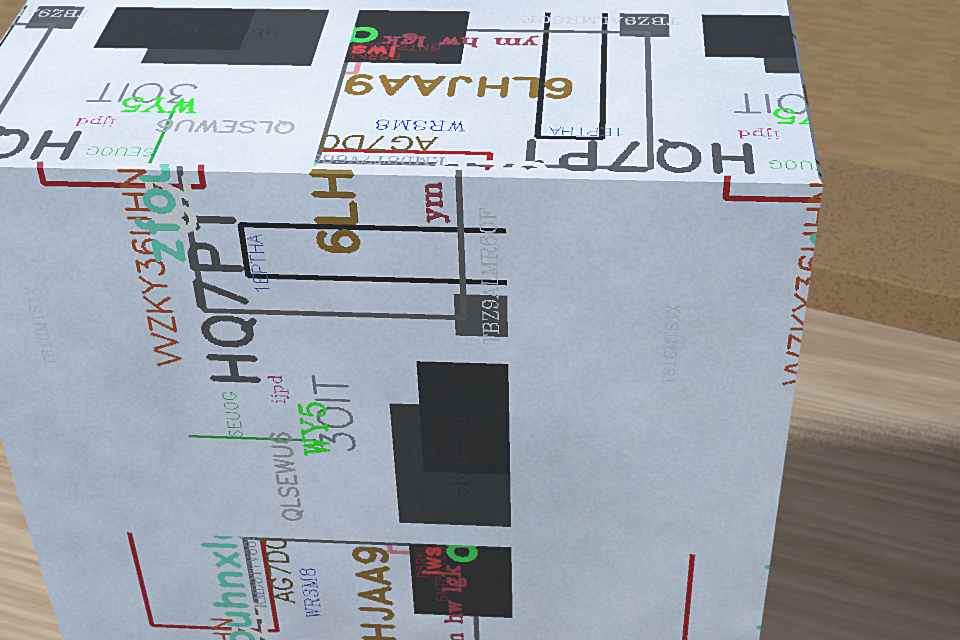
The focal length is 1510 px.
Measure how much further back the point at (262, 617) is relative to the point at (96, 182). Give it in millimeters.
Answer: 69
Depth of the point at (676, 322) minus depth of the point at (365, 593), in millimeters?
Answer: -52
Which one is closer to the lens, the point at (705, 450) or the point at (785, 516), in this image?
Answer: point at (705, 450)
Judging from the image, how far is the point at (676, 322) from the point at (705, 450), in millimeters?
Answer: 32
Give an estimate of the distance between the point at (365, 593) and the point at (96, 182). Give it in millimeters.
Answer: 111
